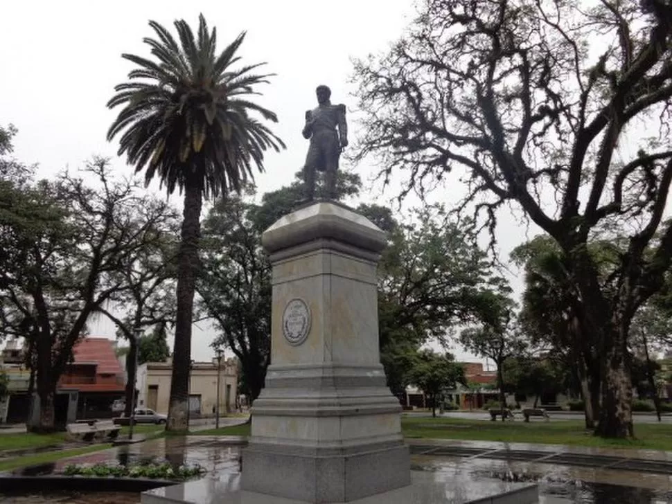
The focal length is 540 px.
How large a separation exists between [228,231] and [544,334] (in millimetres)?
16809

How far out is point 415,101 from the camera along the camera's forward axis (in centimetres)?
1903

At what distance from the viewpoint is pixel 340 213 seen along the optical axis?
7.68 meters

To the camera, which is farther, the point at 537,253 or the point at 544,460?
the point at 537,253

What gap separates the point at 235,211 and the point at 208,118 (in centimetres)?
709

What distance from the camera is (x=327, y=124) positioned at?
877 cm

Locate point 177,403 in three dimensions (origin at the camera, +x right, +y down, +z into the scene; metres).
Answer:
(-6.73, 6.46, 22.98)

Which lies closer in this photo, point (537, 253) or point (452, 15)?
point (452, 15)

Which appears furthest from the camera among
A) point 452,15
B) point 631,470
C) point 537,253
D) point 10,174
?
point 537,253

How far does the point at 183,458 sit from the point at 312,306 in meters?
8.45

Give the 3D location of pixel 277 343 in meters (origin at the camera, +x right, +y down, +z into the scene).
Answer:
(-0.83, 1.29, 7.66)

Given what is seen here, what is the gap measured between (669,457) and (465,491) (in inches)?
299

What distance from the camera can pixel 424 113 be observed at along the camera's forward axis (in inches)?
746

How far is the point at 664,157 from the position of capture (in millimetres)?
17516

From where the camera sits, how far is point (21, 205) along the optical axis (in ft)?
65.4

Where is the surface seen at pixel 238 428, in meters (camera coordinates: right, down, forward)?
(-4.34, 7.88, 24.09)

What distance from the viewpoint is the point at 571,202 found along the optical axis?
18.4m

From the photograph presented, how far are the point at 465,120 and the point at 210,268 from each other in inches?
580

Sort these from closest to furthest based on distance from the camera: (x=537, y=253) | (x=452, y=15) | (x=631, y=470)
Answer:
1. (x=631, y=470)
2. (x=452, y=15)
3. (x=537, y=253)

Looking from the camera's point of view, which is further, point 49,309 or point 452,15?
point 49,309

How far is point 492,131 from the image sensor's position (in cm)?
1831

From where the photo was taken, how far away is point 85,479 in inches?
363

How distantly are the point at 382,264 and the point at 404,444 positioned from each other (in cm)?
1933
